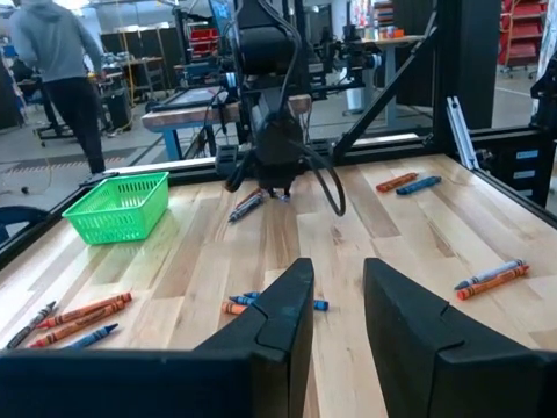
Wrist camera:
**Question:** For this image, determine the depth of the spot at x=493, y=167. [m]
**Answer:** 0.745 m.

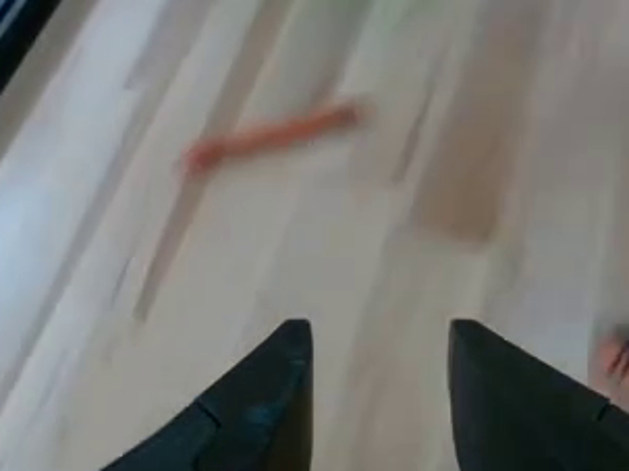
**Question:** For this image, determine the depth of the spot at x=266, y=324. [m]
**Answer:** 0.281 m.

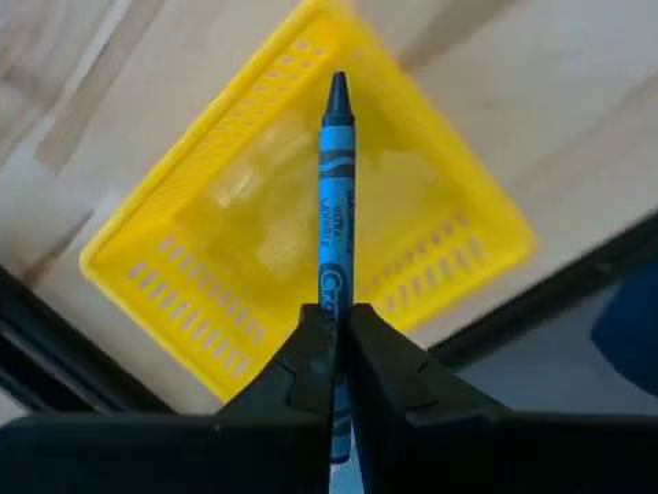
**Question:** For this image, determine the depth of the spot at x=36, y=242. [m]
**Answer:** 0.261 m.

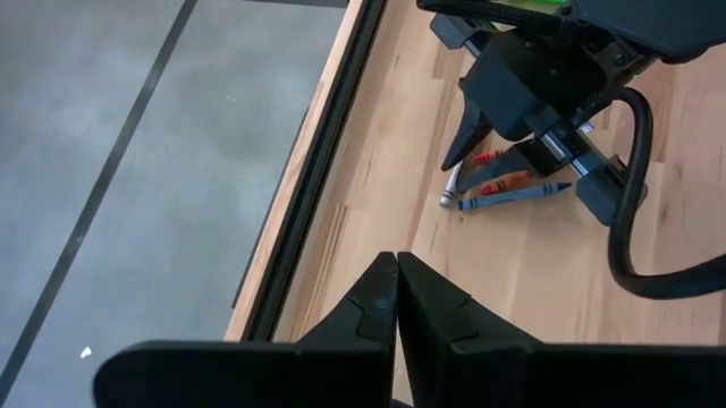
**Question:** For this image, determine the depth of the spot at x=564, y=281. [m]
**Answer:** 0.285 m.

